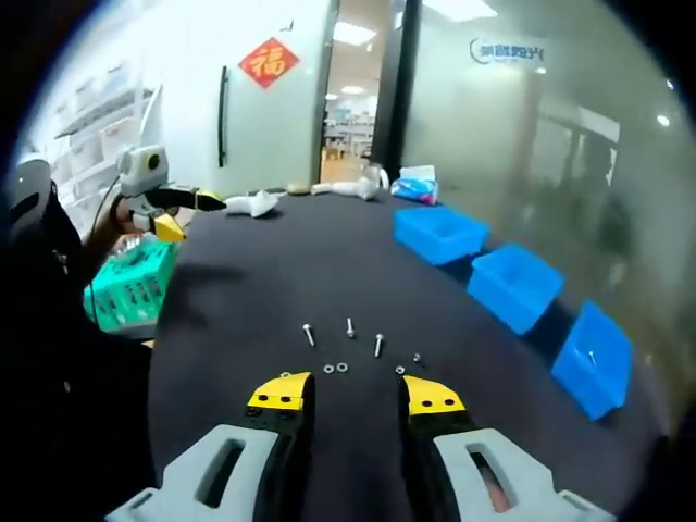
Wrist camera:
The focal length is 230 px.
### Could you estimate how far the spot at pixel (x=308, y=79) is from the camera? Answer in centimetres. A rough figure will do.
Around 120 centimetres.

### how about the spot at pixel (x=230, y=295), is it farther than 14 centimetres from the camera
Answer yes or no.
Yes.

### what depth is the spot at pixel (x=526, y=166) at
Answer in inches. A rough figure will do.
Close to 16 inches.

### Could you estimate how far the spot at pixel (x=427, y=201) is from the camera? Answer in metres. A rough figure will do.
Close to 0.63 metres.

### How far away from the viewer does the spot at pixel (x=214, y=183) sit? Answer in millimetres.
Maybe 1394 millimetres.

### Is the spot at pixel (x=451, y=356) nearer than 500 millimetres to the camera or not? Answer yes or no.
Yes.

